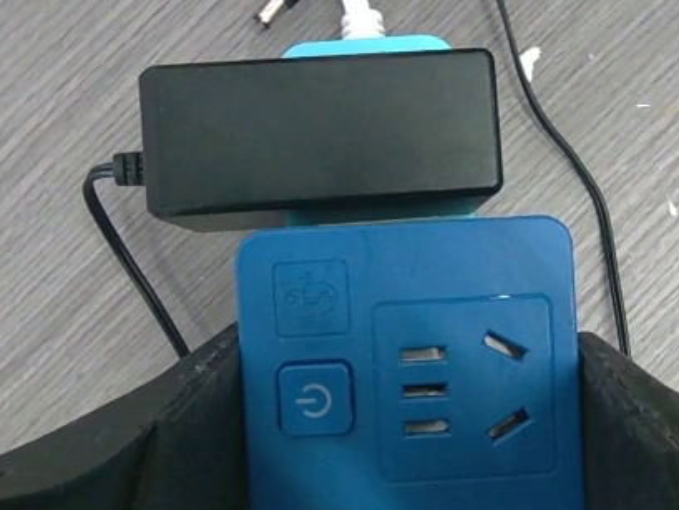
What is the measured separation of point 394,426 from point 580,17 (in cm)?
14.8

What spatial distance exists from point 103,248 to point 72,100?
0.146 ft

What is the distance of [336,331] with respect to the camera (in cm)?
12.5

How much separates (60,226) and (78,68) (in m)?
0.047

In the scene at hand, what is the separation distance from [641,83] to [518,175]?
47 mm

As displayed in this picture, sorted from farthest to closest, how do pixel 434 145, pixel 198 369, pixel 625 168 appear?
pixel 625 168
pixel 434 145
pixel 198 369

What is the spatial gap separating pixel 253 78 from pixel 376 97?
2.5 centimetres

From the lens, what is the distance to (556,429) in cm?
12.0

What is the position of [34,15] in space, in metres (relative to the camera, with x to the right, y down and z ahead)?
(-0.089, -0.070, 0.222)

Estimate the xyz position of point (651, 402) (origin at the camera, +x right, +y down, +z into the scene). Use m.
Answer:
(0.043, 0.020, 0.095)

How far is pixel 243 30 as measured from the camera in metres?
0.218

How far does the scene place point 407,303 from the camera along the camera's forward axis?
125 mm

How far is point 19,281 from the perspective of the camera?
0.224 m

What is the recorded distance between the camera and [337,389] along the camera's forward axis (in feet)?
0.404

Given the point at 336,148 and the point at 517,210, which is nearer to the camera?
the point at 336,148

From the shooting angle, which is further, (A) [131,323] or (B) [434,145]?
(A) [131,323]

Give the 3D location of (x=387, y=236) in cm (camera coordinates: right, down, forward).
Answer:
(0.9, -0.3, 12.7)

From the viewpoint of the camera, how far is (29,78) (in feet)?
0.730

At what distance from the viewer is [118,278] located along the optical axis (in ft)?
0.728

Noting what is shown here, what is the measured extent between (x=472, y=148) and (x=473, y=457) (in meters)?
0.062

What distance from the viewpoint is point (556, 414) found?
0.121 m

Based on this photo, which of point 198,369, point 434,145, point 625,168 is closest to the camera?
point 198,369

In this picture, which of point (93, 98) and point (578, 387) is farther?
point (93, 98)
